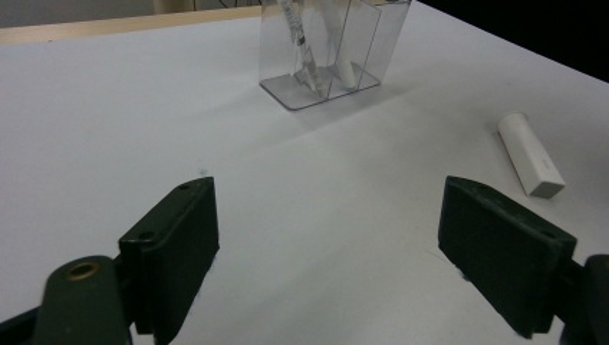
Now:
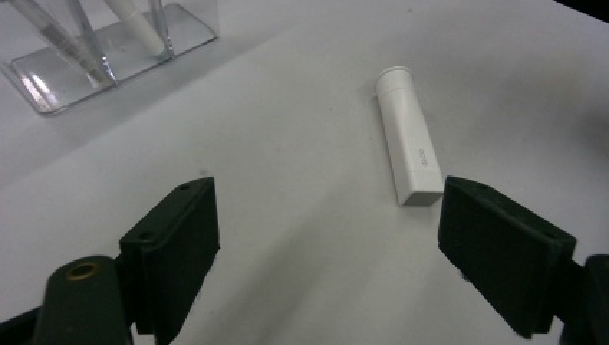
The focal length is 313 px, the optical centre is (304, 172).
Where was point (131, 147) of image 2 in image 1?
[343, 135]
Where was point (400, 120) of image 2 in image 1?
[524, 141]
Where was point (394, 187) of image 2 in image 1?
[520, 184]
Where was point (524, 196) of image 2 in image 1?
out of view
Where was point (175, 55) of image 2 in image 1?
[359, 89]
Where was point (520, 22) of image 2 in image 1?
[599, 100]
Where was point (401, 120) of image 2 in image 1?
[525, 141]
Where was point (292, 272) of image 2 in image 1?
hidden
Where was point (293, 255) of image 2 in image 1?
hidden
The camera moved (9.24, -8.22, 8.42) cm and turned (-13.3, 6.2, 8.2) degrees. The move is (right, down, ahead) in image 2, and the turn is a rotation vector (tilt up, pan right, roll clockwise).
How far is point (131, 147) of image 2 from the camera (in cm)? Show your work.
Same point in image 1: (343, 135)
Lens distortion: small
With the camera's turn undone = (343, 135) rotated by (13.3, -6.2, -8.2) degrees = (299, 55)
Shift in x = 299 − 131 = 168 px
Pixels from centre = 299 − 304 = -5 px
Depth = (focal length × move right − pixels from centre × move ahead) / shift = (313 × 9.24 − (-5) × 8.42) / 168 = (2892.12 − (-42.1)) / 168 = 2934.22 / 168 = 17.5 cm
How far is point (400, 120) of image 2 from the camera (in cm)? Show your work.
Same point in image 1: (524, 141)
Lens distortion: small
With the camera's turn undone = (524, 141) rotated by (13.3, -6.2, -8.2) degrees = (477, 40)
Shift in y = 40 − 120 = -80 px
Pixels from centre = 40 − 172 = -132 px
Depth = (focal length × move down − pixels from centre × move ahead) / shift = (313 × (-8.22) − (-132) × 8.42) / (-80) = (-2572.86 − (-1111.44)) / (-80) = -1461.42 / (-80) = 18.3 cm
